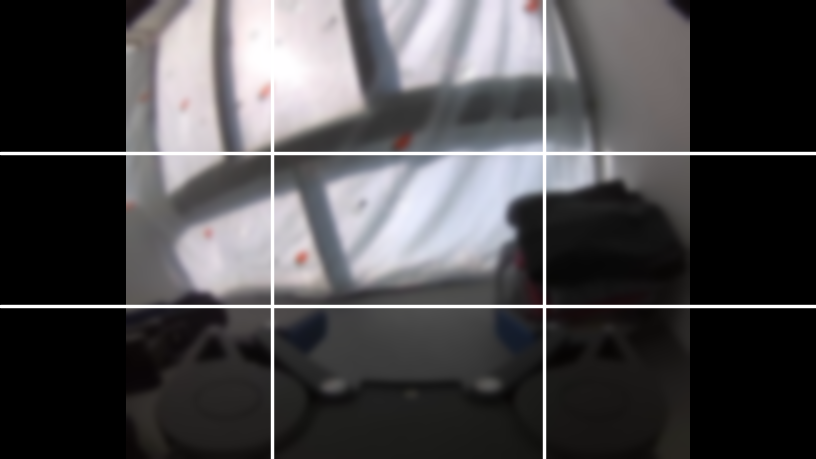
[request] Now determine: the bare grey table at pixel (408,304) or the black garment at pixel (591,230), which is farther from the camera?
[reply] the bare grey table
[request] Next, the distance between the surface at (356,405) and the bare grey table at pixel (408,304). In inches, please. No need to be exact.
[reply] about 27 inches
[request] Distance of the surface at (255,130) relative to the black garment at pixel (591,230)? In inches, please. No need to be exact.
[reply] about 36 inches
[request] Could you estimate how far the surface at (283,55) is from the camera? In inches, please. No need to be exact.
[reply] about 23 inches
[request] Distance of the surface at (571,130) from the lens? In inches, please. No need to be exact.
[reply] about 22 inches
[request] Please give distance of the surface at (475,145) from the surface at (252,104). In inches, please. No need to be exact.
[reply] about 28 inches
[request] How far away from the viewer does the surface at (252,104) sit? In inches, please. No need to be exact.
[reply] about 25 inches
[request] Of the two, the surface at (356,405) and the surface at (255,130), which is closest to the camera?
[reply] the surface at (356,405)
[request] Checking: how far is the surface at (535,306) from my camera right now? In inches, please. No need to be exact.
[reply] about 15 inches
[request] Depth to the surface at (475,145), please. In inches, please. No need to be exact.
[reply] about 24 inches
